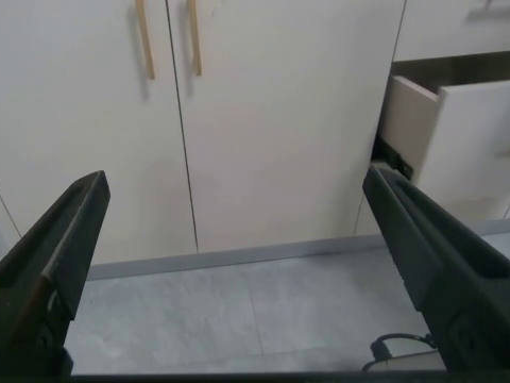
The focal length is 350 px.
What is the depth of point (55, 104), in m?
0.635
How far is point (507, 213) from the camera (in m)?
0.916
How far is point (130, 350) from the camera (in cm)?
83.8
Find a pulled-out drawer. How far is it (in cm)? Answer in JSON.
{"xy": [466, 129], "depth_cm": 59.9}
